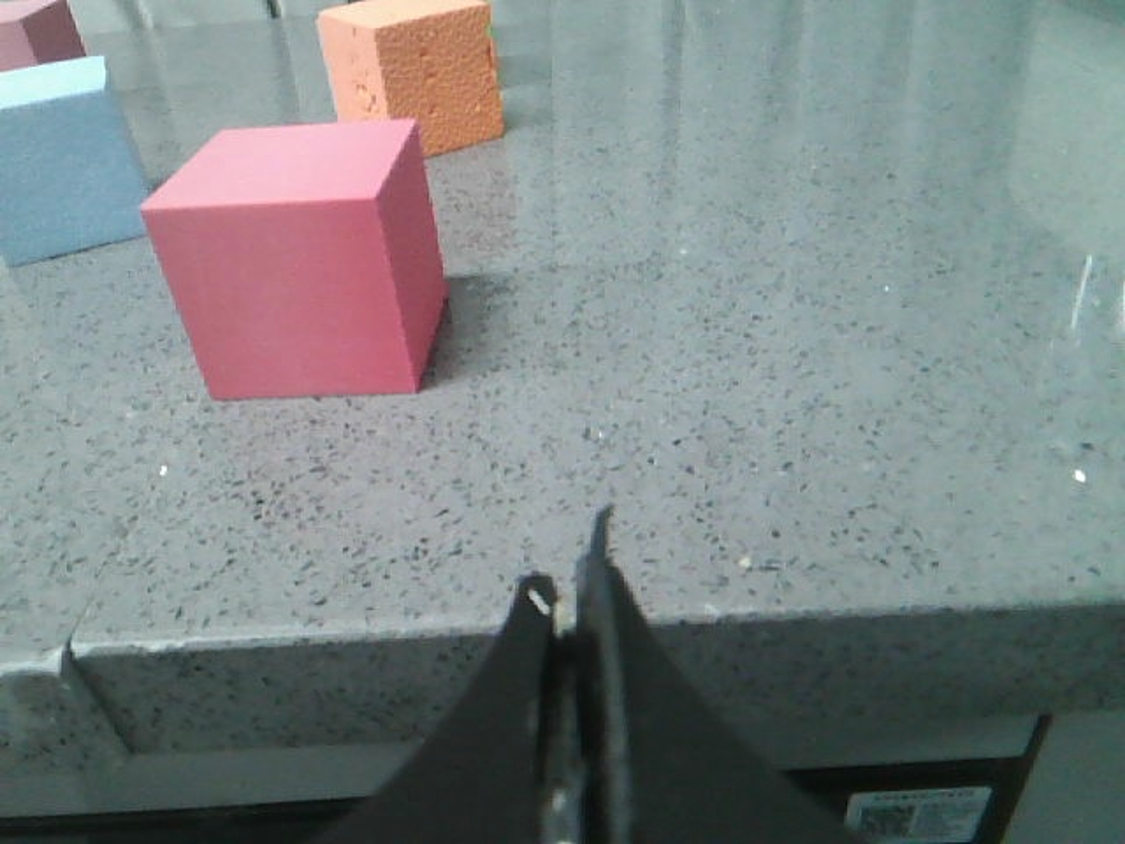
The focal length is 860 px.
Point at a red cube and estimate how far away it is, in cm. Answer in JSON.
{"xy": [301, 259], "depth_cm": 22.7}
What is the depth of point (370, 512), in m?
0.210
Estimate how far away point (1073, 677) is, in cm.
18.3
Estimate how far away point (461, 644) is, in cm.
18.0
